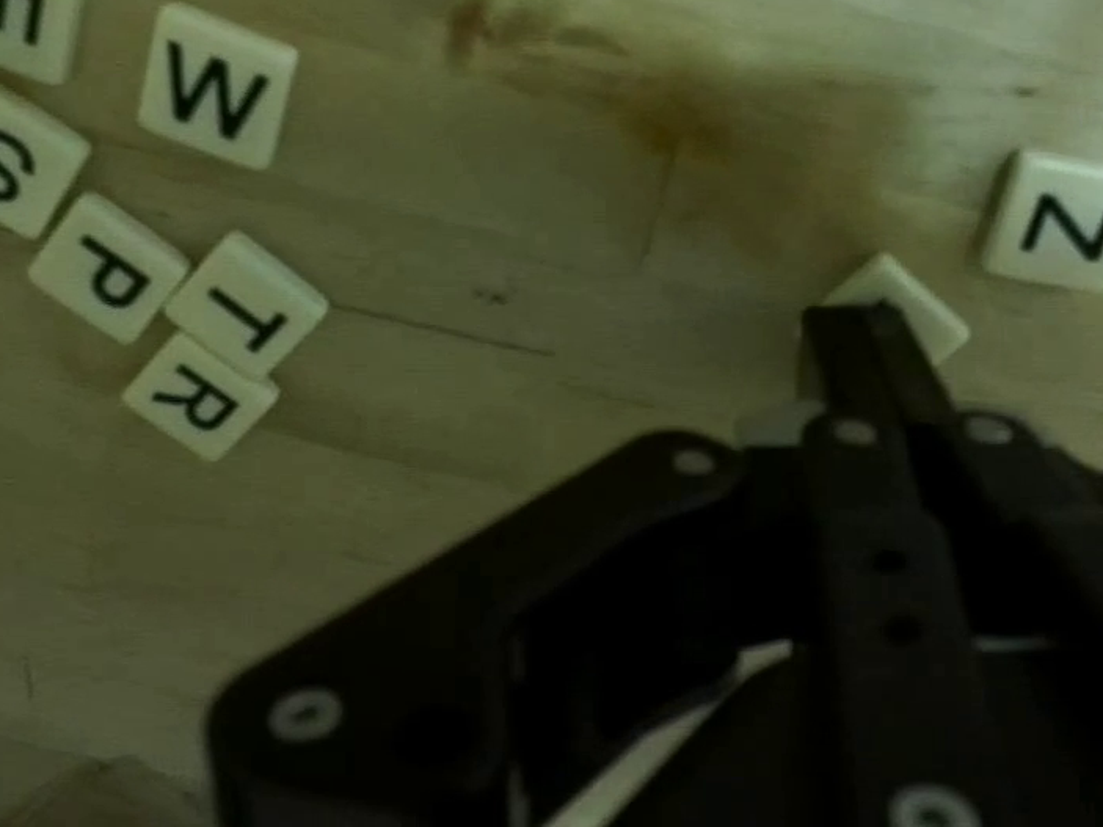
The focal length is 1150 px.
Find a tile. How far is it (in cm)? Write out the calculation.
Pixel: (223, 68)
Opposite edges: (148, 64), (284, 109)
Apparent size = √((284 − 148)² + (109 − 64)²) = 143 px
Physical size ≈ 1.9 cm
Distance from the camera = focal length × physical size / apparent size = 1150 × 1.9 / 143 = 15.3 cm
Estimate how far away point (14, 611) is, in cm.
21.6
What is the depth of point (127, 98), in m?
0.17
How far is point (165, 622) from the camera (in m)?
0.21
